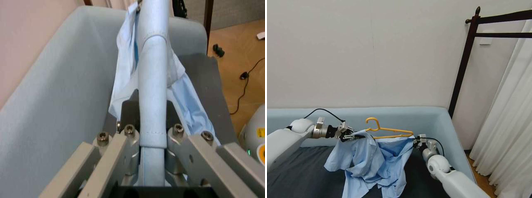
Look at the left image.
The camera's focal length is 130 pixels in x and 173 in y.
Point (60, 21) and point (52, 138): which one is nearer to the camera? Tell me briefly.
The nearer one is point (52, 138).
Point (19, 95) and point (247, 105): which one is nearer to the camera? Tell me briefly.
The nearer one is point (19, 95).
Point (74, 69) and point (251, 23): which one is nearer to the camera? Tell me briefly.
The nearer one is point (74, 69).
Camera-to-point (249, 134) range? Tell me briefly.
That's 672 mm.
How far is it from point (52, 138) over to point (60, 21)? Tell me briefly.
Straight line: 450 mm.
